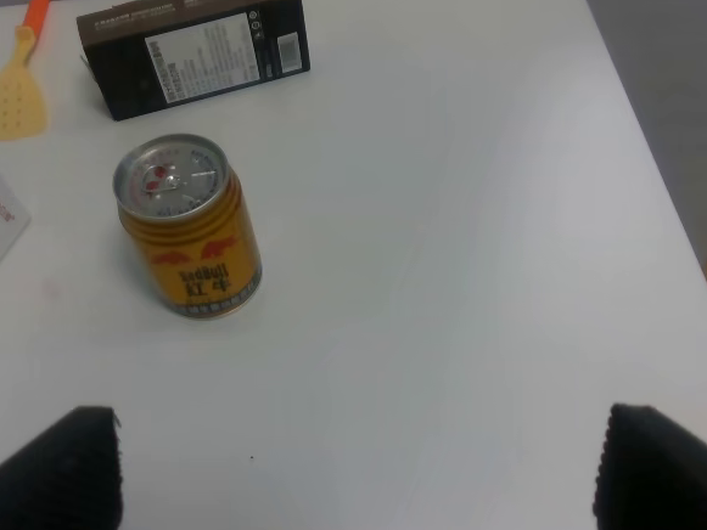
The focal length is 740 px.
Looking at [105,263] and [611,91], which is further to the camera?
[611,91]

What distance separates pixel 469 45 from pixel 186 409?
0.356 meters

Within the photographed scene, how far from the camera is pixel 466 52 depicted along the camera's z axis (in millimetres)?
578

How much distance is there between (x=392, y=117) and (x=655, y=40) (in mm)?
427

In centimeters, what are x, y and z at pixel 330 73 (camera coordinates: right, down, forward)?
(-1.8, -14.7, 57.1)

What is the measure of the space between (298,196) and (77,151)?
0.547 ft

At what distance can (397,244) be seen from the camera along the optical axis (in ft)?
1.535

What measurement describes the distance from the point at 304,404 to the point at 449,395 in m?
0.079

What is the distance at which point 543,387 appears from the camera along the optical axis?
1.323 feet

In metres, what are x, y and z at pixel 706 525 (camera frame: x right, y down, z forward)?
(0.043, 0.032, 0.092)

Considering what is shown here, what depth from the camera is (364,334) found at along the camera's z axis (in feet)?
1.407

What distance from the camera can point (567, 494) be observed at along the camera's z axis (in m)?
0.368

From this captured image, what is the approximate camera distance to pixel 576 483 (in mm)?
371

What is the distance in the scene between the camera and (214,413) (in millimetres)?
403

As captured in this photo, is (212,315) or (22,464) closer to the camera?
(22,464)

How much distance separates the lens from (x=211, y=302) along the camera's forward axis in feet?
1.397

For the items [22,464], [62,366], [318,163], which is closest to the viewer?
[22,464]

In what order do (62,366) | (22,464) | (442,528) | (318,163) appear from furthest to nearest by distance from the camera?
(318,163), (62,366), (442,528), (22,464)

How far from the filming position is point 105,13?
0.508 m

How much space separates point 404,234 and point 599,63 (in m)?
0.219

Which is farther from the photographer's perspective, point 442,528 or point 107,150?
point 107,150

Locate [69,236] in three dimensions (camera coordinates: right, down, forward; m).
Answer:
(-0.184, -0.018, 0.483)

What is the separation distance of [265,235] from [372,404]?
13.8cm
